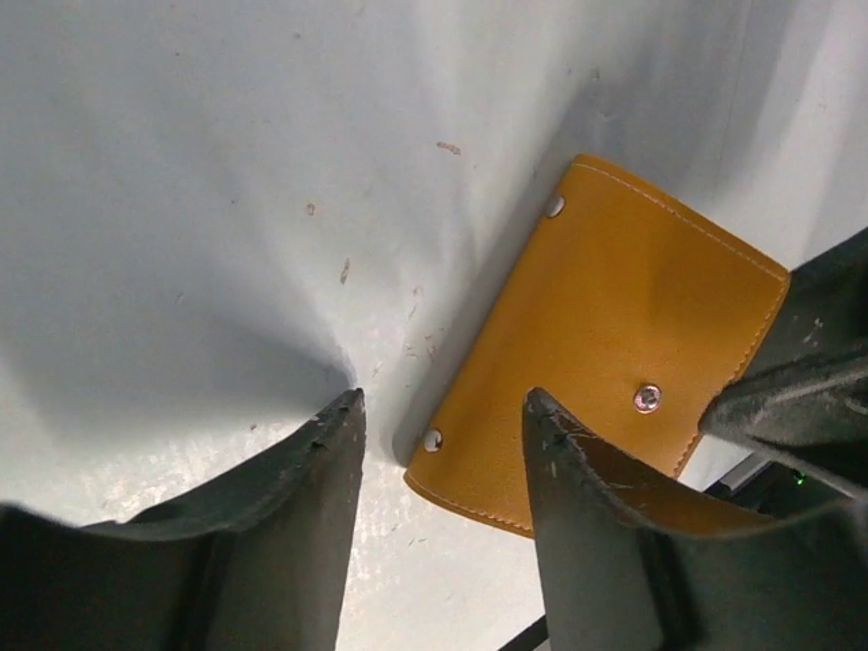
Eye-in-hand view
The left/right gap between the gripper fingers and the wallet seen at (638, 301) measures 55 millimeters to the right.
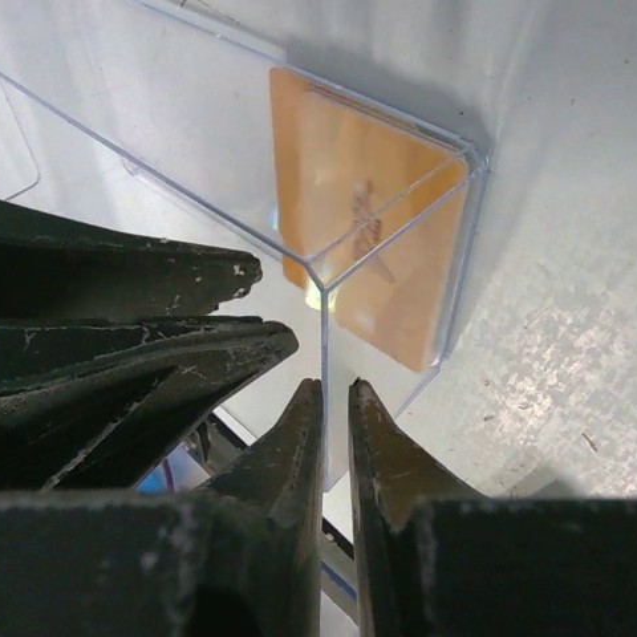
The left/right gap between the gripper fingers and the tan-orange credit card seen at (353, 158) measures 4 millimeters to the right.
